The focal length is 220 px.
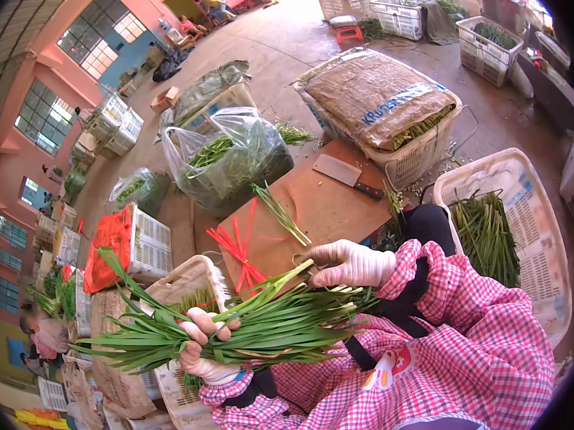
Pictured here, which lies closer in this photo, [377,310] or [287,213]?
[287,213]

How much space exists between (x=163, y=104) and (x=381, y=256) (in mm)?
3028

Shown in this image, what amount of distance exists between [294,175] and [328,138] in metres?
0.558

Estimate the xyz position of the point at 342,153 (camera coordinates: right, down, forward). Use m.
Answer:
(0.198, -0.216, 0.749)

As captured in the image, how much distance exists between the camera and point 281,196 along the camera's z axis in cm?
77.3

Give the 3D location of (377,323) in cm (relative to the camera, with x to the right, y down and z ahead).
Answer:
(22.5, 26.4, 46.2)

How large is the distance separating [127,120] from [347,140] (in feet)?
10.896

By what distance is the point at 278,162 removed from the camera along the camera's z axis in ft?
3.259

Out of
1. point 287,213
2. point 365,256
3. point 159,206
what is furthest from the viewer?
point 159,206

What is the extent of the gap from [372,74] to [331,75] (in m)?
0.190

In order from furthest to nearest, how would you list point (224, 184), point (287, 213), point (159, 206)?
1. point (159, 206)
2. point (224, 184)
3. point (287, 213)

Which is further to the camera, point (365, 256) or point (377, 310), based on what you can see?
point (377, 310)

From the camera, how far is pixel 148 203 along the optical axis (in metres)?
1.327

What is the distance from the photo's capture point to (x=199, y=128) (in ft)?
4.391

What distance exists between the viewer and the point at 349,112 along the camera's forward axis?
26.74 inches

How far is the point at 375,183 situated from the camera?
2.180 ft

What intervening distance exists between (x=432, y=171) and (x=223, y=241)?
98.5 cm

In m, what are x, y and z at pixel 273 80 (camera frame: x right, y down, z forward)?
(-0.102, -1.231, 1.750)

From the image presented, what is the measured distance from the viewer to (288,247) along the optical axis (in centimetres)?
69.5

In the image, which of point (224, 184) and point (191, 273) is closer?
point (191, 273)

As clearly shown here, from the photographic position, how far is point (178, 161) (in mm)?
981

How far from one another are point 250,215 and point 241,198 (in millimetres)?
223

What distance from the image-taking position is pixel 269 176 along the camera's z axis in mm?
1006
